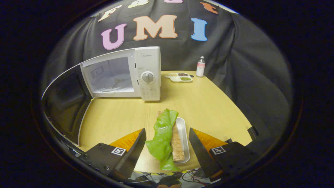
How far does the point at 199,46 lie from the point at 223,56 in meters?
0.29

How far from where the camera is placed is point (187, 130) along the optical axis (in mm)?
255

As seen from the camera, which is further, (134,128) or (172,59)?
(172,59)

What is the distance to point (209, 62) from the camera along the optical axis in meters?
0.68

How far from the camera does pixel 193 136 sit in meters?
0.12

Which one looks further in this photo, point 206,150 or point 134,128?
point 134,128

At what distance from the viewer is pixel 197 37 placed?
0.51 m

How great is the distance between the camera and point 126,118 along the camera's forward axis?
0.29 metres

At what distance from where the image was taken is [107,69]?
426 millimetres

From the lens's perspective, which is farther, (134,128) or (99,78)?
(99,78)

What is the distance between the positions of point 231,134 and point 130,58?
509 mm

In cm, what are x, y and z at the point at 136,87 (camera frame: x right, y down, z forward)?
(-13.6, -4.3, 35.4)

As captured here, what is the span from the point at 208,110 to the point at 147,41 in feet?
2.29

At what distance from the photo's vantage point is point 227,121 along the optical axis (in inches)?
10.62

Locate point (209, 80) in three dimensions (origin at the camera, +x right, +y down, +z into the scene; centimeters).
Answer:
(33.7, -13.4, 58.7)

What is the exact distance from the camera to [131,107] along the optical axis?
34.4 cm

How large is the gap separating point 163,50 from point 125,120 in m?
0.64
